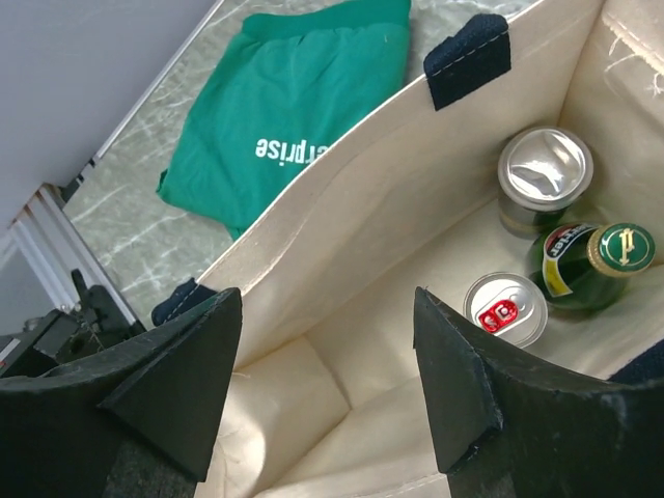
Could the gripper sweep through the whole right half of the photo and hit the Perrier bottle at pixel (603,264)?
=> yes
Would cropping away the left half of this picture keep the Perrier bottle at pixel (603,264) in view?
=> yes
